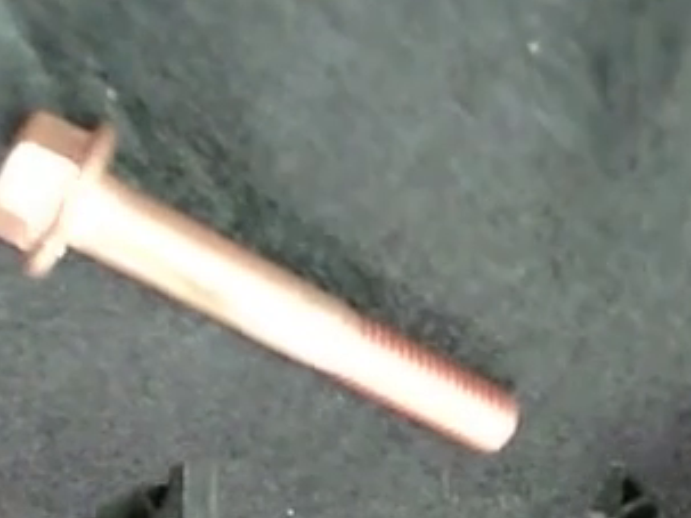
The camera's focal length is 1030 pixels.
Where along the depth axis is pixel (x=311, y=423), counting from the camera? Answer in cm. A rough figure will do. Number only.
14

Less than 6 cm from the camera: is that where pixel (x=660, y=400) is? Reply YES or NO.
NO.

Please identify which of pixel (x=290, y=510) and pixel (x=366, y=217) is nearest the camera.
pixel (x=366, y=217)

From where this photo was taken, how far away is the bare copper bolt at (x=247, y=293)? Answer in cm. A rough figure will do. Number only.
13

